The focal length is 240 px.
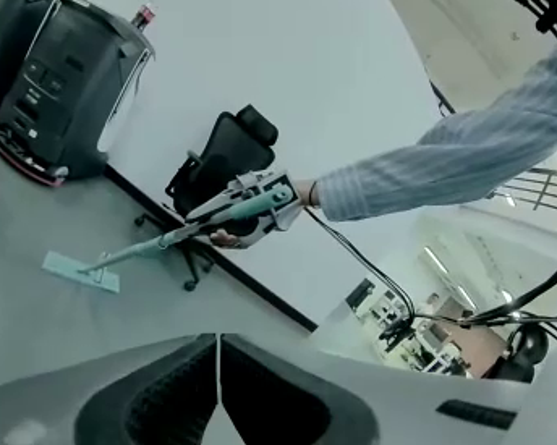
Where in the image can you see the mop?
(86, 272)

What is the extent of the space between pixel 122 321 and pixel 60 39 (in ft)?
4.866

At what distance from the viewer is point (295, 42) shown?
5.258ft

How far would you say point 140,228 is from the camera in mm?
1494

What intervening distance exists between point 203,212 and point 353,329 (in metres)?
3.986

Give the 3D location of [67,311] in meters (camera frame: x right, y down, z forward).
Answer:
(-0.741, 0.339, 0.641)

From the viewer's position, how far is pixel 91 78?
2.981 feet

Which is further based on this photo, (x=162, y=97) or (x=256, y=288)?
(x=256, y=288)

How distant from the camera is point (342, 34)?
1648 mm

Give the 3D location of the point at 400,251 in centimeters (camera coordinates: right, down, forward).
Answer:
(268.0, 62.7, 533.7)

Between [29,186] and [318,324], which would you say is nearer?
[29,186]

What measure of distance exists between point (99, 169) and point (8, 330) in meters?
1.434

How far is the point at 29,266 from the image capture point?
2.025ft

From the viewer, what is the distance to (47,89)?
812 mm

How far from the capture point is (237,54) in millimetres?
1549

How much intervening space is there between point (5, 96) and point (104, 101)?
0.702m

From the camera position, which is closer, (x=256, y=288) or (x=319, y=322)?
(x=256, y=288)

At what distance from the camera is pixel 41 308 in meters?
0.558
